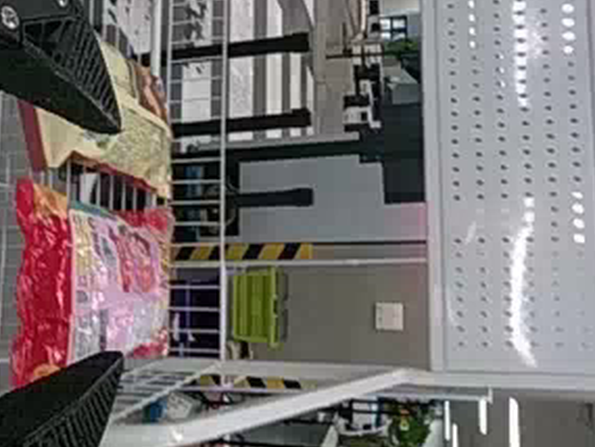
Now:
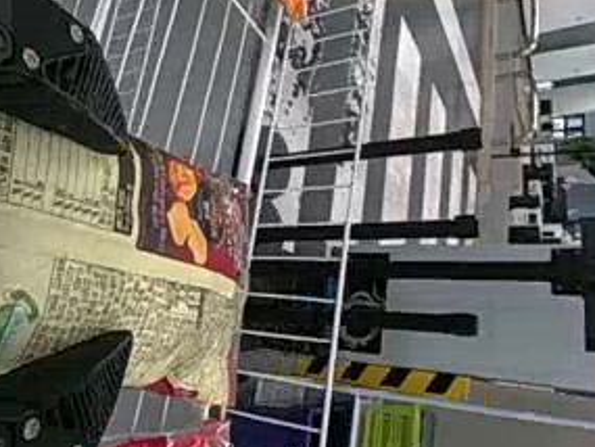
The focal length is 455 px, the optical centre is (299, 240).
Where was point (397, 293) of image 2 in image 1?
[249, 182]
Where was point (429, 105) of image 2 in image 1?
[265, 3]
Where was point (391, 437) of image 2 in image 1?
[254, 293]
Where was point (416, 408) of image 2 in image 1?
[272, 269]
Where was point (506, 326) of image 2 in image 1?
[336, 200]
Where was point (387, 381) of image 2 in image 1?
[247, 255]
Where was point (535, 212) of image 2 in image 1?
[366, 110]
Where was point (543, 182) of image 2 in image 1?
[372, 82]
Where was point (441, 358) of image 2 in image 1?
[289, 231]
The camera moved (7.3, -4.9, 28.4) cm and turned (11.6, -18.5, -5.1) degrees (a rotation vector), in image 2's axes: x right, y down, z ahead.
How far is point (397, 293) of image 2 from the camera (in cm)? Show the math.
Same point in image 1: (249, 182)
Lens distortion: small
Corrected for the turn = (249, 182) rotated by (-11.6, 18.5, 5.1) degrees = (399, 277)
Disparity in y = 277 − 293 = -16 px
Pixels from centre = 277 − 240 = 37 px
Depth = (focal length × move down − pixels from centre × move ahead) ÷ disparity = (455 × (-4.9) − 37 × 28.4) ÷ (-16) = (-2229.5 − 1050.8) ÷ (-16) = -3280.3 ÷ (-16) = 205.0 cm
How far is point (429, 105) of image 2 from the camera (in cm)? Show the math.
Same point in image 1: (265, 3)
Lens distortion: small
Corrected for the turn = (265, 3) rotated by (-11.6, 18.5, 5.1) degrees = (428, 109)
Disparity in y = 109 − 105 = 4 px, too small to triangulate
Depth by eye ≈ 410.4 cm
